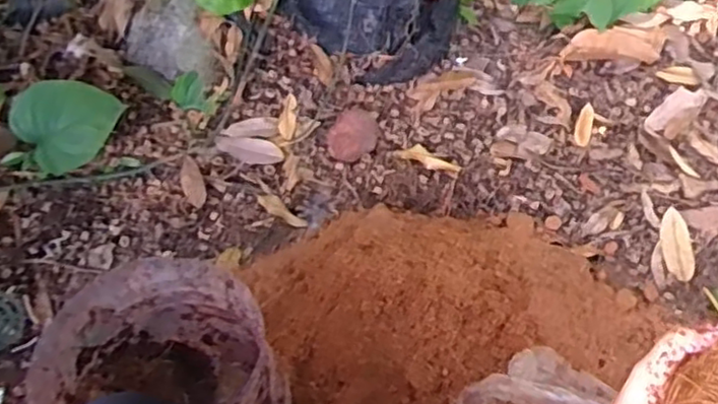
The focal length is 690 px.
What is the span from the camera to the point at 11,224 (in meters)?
1.07

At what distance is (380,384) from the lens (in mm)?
883

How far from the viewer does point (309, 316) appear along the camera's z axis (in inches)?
36.48

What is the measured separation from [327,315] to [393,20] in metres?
0.55

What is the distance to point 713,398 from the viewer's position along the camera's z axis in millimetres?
349

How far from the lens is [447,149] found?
46.06 inches

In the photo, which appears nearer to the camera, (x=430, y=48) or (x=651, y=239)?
(x=651, y=239)

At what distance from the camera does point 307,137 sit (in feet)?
3.89

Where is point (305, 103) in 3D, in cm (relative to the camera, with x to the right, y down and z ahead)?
(-9.4, -17.4, 121.1)

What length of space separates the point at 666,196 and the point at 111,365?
0.84 metres

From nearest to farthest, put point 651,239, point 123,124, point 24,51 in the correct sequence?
point 651,239, point 123,124, point 24,51

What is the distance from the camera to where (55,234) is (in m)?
1.07

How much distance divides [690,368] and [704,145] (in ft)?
2.76

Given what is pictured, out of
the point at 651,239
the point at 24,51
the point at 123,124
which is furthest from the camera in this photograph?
the point at 24,51

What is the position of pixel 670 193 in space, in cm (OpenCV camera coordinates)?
(49.4, -1.4, 107.1)

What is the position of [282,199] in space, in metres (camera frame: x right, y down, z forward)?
(-0.125, -0.004, 1.145)

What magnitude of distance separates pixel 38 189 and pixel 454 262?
2.132ft

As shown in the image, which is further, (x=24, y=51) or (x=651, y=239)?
(x=24, y=51)

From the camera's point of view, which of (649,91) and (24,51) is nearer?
(649,91)

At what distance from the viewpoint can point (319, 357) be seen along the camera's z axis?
3.011ft

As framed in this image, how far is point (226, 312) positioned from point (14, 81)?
675mm

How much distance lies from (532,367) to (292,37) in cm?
75.4

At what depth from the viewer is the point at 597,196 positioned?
1.08 metres
